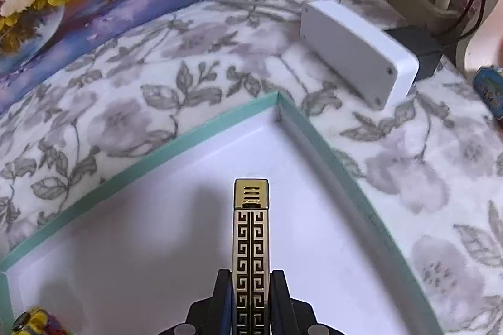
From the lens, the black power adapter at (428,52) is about 170 millimeters away.
